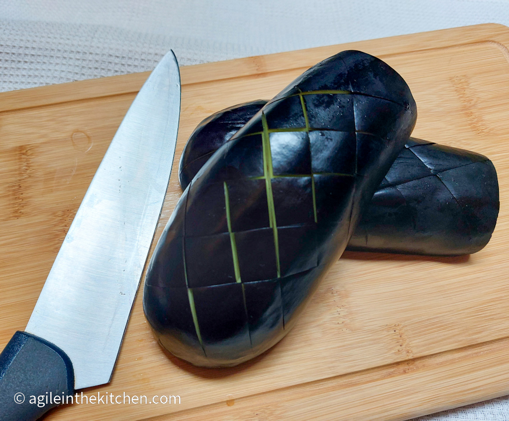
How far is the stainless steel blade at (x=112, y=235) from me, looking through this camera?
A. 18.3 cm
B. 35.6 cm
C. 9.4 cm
B
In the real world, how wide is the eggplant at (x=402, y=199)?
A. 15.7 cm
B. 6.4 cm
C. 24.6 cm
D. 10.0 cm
B
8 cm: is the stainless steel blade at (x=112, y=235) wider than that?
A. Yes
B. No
B
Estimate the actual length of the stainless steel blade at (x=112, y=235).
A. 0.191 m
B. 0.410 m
A
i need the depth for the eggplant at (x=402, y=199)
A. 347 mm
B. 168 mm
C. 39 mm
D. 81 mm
A
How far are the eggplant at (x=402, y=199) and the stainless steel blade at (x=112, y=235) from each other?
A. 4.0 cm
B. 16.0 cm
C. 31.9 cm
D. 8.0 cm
B
